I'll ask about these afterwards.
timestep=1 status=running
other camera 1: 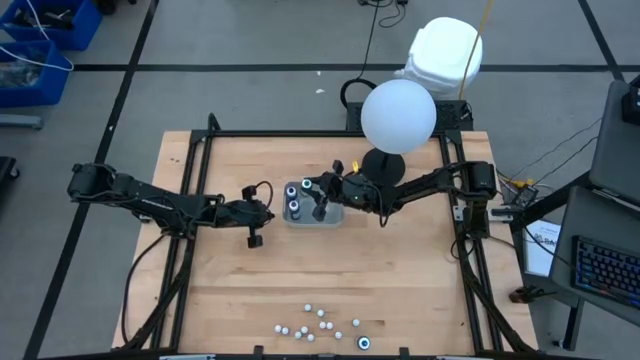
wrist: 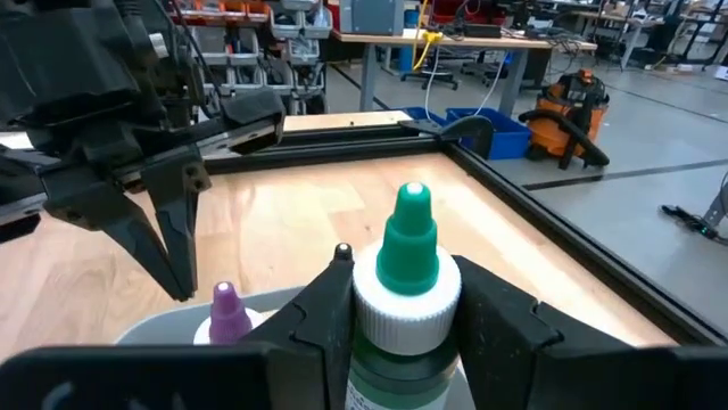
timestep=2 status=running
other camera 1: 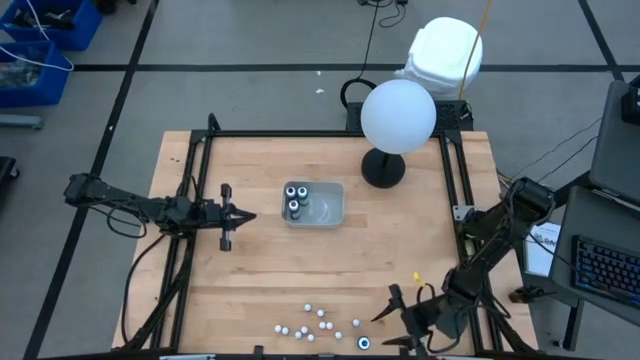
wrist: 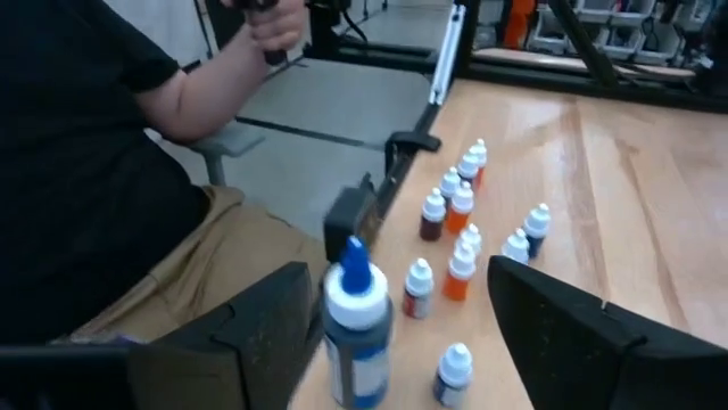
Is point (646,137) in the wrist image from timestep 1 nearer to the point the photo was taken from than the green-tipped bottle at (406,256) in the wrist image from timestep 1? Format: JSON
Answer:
{"answer": false}
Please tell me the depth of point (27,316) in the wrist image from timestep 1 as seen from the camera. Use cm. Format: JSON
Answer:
{"answer_cm": 25.2}
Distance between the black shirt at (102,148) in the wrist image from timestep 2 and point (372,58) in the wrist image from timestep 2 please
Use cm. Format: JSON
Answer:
{"answer_cm": 42.9}
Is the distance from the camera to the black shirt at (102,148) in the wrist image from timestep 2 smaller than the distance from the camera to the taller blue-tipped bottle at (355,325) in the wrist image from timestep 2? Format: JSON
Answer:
{"answer": false}
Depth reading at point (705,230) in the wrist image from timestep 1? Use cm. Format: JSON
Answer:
{"answer_cm": 193.3}
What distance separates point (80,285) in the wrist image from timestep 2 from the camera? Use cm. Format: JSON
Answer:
{"answer_cm": 42.1}
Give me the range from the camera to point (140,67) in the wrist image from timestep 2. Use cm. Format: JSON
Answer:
{"answer_cm": 54.0}
